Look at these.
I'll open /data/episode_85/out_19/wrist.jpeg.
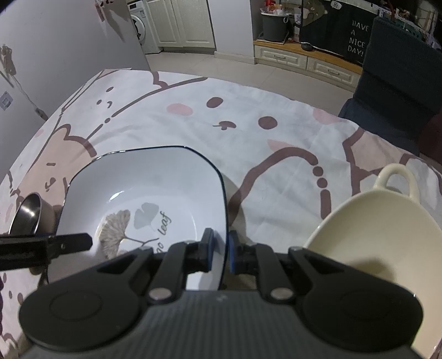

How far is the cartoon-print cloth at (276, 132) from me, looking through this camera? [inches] 11.0 inches
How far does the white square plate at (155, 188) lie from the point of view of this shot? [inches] 8.4 inches
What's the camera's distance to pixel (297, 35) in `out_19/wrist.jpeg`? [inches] 53.7 inches
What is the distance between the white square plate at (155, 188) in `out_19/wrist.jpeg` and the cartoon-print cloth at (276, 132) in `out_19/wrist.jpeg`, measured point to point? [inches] 7.1 inches
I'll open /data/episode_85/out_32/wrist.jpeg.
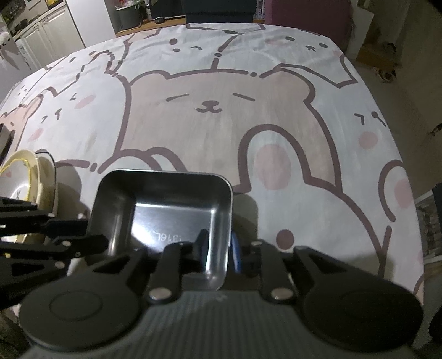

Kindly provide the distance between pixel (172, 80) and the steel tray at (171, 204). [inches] 9.3 inches
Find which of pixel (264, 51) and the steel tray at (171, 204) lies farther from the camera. pixel (264, 51)
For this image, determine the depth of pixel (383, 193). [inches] 8.8 inches
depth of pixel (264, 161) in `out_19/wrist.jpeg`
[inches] 10.2 inches
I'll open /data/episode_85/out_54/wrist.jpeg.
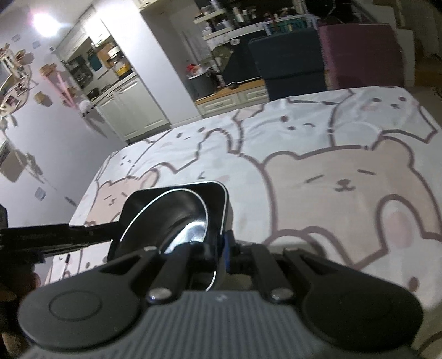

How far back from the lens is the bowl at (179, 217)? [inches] 7.9 inches
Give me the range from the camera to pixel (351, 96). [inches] 17.7 inches
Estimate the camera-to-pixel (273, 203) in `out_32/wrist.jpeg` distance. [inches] 8.9 inches
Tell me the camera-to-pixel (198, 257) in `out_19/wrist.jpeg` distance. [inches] 3.6 inches
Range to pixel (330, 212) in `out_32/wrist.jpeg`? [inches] 8.6 inches
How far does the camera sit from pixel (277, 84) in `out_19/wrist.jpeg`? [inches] 59.9 inches
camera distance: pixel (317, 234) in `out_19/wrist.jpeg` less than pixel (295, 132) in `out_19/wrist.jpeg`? yes
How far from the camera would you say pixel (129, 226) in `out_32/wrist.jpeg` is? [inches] 7.9 inches
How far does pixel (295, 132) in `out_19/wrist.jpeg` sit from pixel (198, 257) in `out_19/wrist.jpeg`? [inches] 9.6 inches
